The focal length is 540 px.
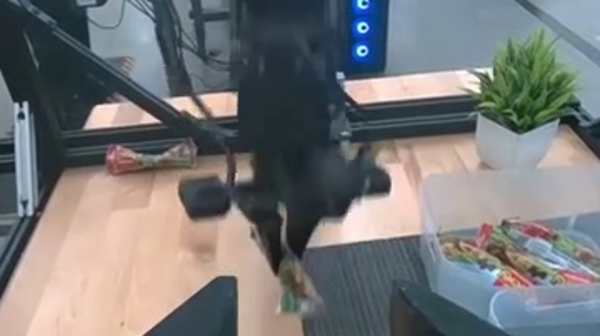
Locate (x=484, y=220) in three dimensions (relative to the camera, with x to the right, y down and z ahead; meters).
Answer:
(0.194, 0.056, 0.580)

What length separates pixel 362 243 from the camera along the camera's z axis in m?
0.586

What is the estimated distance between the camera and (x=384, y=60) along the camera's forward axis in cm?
275.5

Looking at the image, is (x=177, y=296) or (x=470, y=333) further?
(x=177, y=296)

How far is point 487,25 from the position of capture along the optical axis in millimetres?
3176

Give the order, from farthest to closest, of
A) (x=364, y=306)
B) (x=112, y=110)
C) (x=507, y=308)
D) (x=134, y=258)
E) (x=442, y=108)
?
(x=112, y=110) → (x=442, y=108) → (x=134, y=258) → (x=364, y=306) → (x=507, y=308)

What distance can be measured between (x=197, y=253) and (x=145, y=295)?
0.248ft

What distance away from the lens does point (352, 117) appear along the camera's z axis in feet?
2.562

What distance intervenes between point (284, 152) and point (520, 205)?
1.026 feet

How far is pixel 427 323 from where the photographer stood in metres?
0.084

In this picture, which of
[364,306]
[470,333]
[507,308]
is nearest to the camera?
[470,333]

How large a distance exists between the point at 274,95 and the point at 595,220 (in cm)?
40.9

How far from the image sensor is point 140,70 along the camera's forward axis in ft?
9.056

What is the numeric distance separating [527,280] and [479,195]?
111 mm

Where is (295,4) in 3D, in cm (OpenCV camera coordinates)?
(-0.4, -11.2, 38.0)

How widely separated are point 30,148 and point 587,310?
65.2 cm

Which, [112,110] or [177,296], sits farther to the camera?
[112,110]

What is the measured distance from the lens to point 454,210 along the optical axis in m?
0.580

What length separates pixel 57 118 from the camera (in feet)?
2.395

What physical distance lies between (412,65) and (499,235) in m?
2.380

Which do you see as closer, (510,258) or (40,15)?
(510,258)

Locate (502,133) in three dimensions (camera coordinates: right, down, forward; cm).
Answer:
(23.3, -3.8, 64.4)

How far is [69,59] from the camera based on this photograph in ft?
2.244
